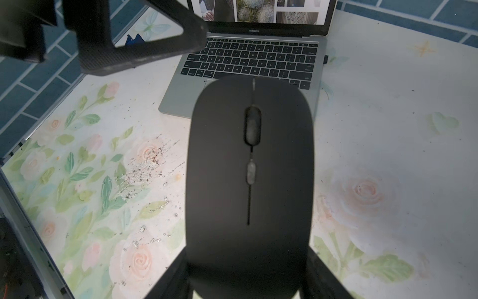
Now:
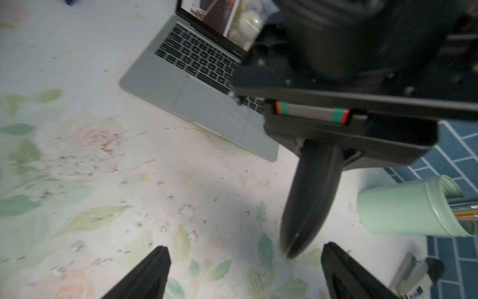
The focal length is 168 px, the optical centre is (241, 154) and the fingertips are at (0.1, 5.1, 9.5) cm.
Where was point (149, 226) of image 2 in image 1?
[182, 216]
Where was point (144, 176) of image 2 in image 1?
[178, 176]
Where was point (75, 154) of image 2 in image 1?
[140, 167]
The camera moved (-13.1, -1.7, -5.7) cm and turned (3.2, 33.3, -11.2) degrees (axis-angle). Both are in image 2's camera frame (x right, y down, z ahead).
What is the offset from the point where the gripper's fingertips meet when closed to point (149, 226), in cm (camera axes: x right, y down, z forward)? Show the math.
In image 1: (182, 216)
Lens distortion: small
With the camera's turn undone = (182, 216) rotated by (-3.2, -33.3, 11.2) degrees = (-9, 234)
Shift in x = -9 − 149 = -158 px
Pixels from centre = -9 − 241 = -250 px
Depth = (focal length × move right − pixels from centre × move ahead) / shift = (168 × (-13.1) − (-250) × (-5.7)) / (-158) = (-2200.8 − 1425) / (-158) = -3625.8 / (-158) = 22.9 cm
Right of the camera ≈ -12.6 cm
Down from the camera ≈ 9.1 cm
Offset = (right, down, depth) − fingertips = (-12.6, 9.1, 22.9) − (0.1, 5.1, 9.5) = (-12.7, 4.0, 13.4) cm
Between the fingers? no
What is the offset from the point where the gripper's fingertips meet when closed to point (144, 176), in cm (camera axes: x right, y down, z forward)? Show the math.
In image 1: (178, 176)
Lens distortion: small
With the camera's turn undone = (178, 176) rotated by (-3.2, -33.3, 11.2) degrees = (2, 168)
Shift in x = 2 − 144 = -142 px
Pixels from centre = 2 − 241 = -239 px
Depth = (focal length × move right − pixels from centre × move ahead) / shift = (168 × (-13.1) − (-239) × (-5.7)) / (-142) = (-2200.8 − 1362.3) / (-142) = -3563.1 / (-142) = 25.1 cm
Right of the camera ≈ -14.5 cm
Down from the camera ≈ 3.0 cm
Offset = (right, down, depth) − fingertips = (-14.5, 3.0, 25.1) − (0.1, 5.1, 9.5) = (-14.6, -2.1, 15.6) cm
Between the fingers? no
